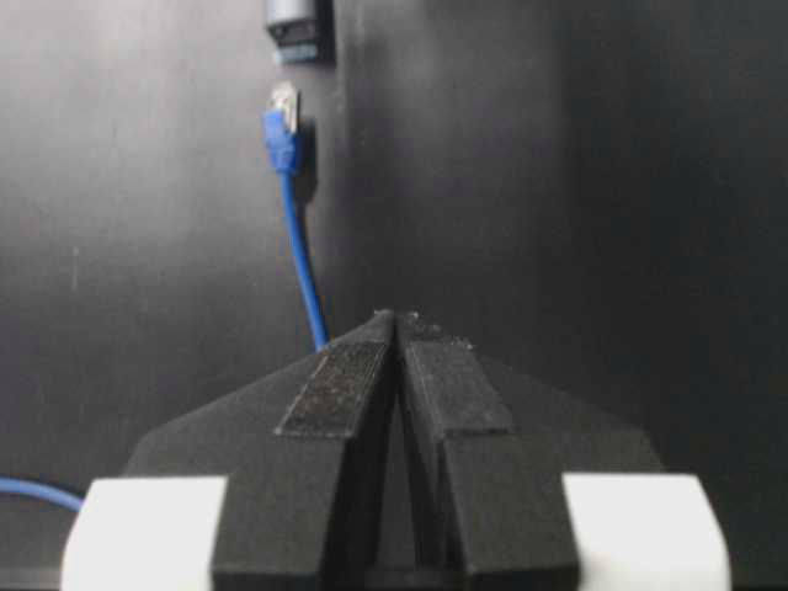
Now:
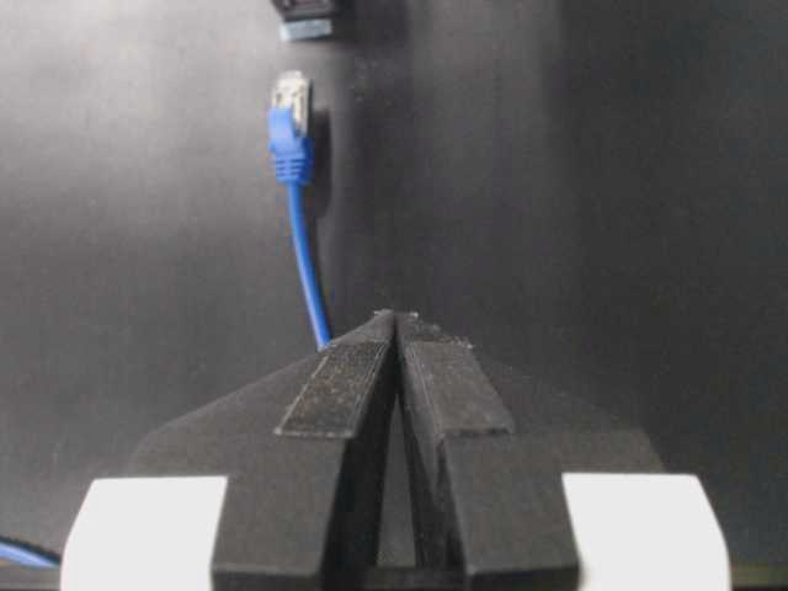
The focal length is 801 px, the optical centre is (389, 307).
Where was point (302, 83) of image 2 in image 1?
[291, 91]
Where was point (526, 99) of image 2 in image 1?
[478, 106]
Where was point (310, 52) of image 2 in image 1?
[299, 72]
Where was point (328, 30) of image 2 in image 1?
[313, 53]
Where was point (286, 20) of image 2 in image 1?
[279, 45]
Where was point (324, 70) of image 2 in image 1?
[310, 86]
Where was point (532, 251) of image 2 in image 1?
[485, 229]
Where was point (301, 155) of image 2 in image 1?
[291, 148]
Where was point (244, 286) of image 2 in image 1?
[242, 262]
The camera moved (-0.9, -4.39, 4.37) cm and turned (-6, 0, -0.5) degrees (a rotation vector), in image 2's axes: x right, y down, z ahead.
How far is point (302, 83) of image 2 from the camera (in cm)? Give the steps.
Match in image 1: (291, 91)
Lens distortion: small
With the camera's turn undone = (291, 91) rotated by (6, 0, 0.5) degrees = (290, -3)
Parallax in y = -3 − 83 = -86 px
Pixels from centre = -3 − 307 = -310 px
Depth = (focal length × move down − pixels from centre × move ahead) ÷ parallax = (801 × (-4.39) − (-310) × 4.37) ÷ (-86) = (-3516.39 − (-1354.7)) ÷ (-86) = -2161.69 ÷ (-86) = 25.1 cm
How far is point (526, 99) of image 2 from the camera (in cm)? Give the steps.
Match in image 1: (478, 106)
Lens distortion: small
With the camera's turn undone = (478, 106) rotated by (6, 0, 0.5) degrees = (483, 15)
Parallax in y = 15 − 99 = -84 px
Pixels from centre = 15 − 307 = -292 px
Depth = (focal length × move down − pixels from centre × move ahead) ÷ parallax = (801 × (-4.39) − (-292) × 4.37) ÷ (-84) = (-3516.39 − (-1276.04)) ÷ (-84) = -2240.35 ÷ (-84) = 26.7 cm
